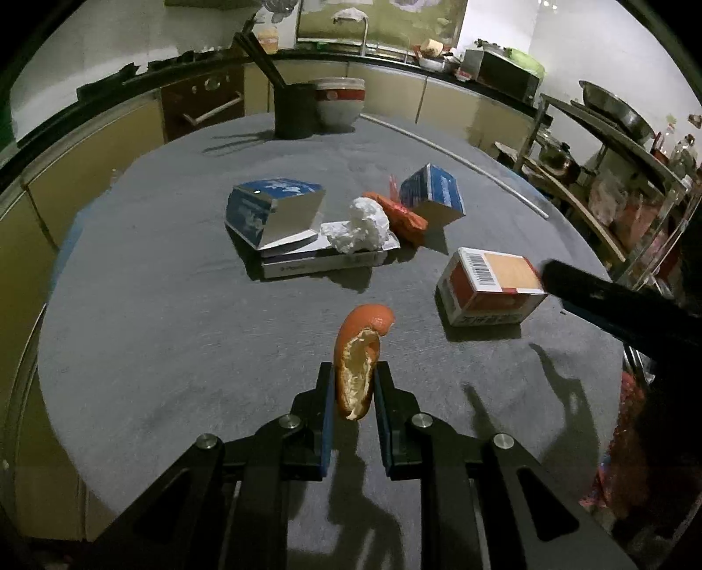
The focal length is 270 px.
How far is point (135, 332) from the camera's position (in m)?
0.160

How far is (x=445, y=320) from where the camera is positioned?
208 mm

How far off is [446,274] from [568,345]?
0.534 feet

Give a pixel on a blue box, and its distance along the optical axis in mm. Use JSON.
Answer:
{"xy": [432, 193], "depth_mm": 240}

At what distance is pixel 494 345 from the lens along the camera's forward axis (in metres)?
0.199

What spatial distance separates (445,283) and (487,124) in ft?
5.266

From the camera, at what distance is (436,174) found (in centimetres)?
25.8

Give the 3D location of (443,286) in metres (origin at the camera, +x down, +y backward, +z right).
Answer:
(-0.011, -0.217, 0.078)

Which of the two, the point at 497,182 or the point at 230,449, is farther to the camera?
the point at 497,182

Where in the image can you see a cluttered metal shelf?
(614, 145)

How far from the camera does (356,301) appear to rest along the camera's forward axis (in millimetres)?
208

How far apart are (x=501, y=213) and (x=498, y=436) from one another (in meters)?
0.377

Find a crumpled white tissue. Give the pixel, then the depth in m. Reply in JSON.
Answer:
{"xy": [364, 224], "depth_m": 0.189}

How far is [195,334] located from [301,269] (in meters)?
0.098

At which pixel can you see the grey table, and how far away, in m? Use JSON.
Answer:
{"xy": [176, 307], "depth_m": 0.181}

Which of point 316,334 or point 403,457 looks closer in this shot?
point 403,457

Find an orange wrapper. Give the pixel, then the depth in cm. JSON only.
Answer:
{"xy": [406, 215], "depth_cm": 23.5}

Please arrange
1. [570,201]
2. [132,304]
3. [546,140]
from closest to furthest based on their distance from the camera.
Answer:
[132,304]
[570,201]
[546,140]

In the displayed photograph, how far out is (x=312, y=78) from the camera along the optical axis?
108.5 cm

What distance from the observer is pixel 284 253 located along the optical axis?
0.208 m

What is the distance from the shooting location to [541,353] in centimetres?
20.0

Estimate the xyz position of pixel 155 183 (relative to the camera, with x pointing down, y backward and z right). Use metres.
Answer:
(-0.170, -0.289, -0.286)
